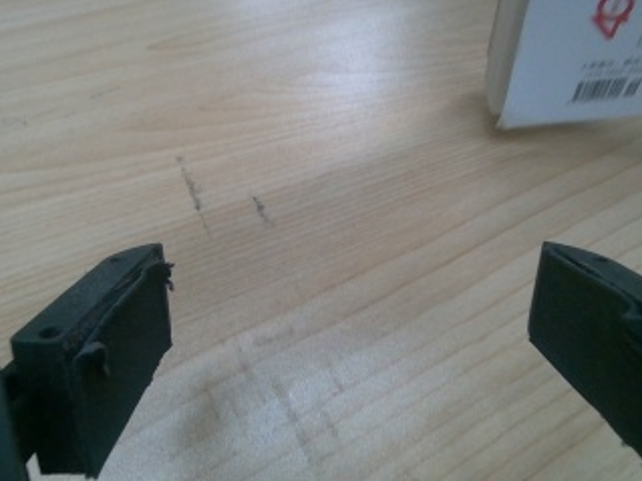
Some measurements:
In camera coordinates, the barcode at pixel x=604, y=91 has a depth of 178 millimetres.
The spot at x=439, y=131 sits 195 millimetres from the camera.
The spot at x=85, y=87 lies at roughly 199 millimetres from the camera.
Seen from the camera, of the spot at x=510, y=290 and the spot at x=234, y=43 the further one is the spot at x=234, y=43.
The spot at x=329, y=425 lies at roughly 124 millimetres from the camera.
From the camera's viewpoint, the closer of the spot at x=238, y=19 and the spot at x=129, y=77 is the spot at x=129, y=77.
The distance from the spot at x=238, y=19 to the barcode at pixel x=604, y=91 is 180 millimetres.
